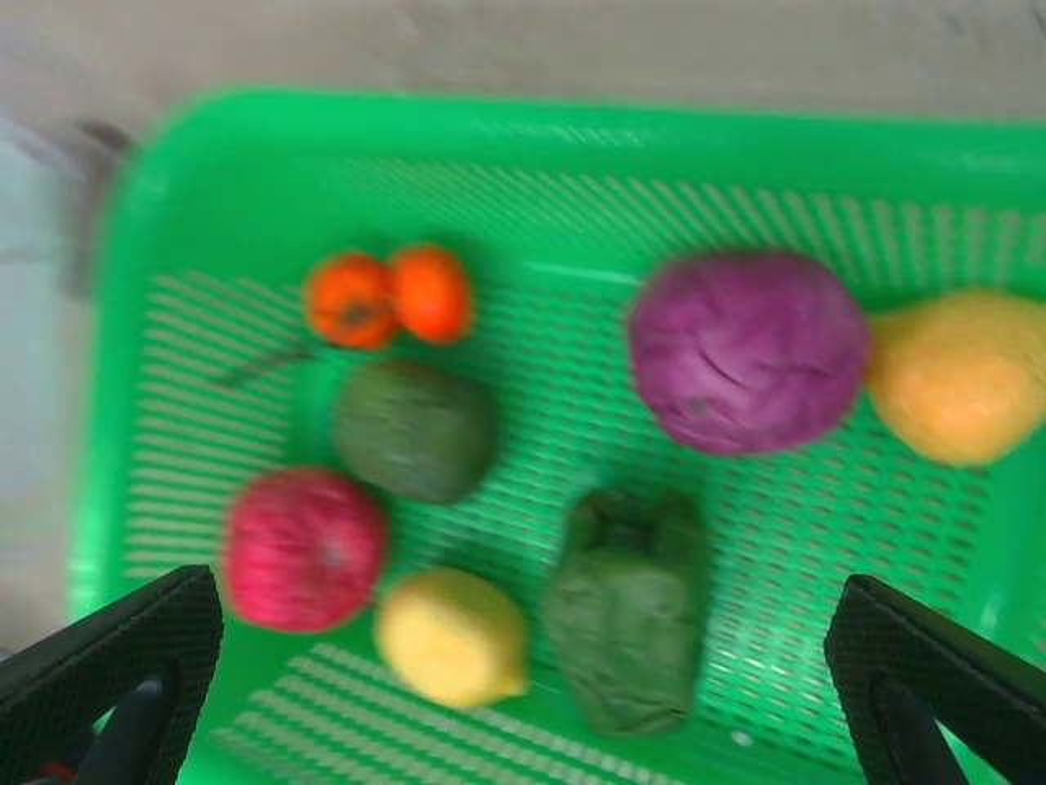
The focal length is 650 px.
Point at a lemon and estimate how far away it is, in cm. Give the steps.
Location: (450, 635)
Opposite edges: (375, 637), (528, 637)
Apparent span = 528 - 375 = 153 px
Physical span: about 6.5 cm
Distance from the camera = focal length * physical span / apparent span = 650 * 6.5 / 153 = 27.6 cm
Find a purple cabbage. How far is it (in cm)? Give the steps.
Location: (747, 347)
Opposite edges: (630, 353), (868, 353)
Apparent span = 868 - 630 = 238 px
Physical span: about 7.3 cm
Distance from the camera = focal length * physical span / apparent span = 650 * 7.3 / 238 = 19.9 cm
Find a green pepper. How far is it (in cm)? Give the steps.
Location: (625, 610)
Opposite edges: (543, 596), (704, 622)
Apparent span = sqrt((704 - 543)^2 + (622 - 596)^2) = 163 px
Physical span: about 5.5 cm
Distance from the camera = focal length * physical span / apparent span = 650 * 5.5 / 163 = 21.9 cm
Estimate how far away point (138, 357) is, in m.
0.254
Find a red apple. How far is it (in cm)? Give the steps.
Location: (303, 548)
Opposite edges: (303, 468), (303, 632)
Apparent span = 632 - 468 = 164 px
Physical span: about 6.9 cm
Distance from the camera = focal length * physical span / apparent span = 650 * 6.9 / 164 = 27.3 cm
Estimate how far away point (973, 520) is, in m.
0.230
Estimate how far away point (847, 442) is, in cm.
24.3
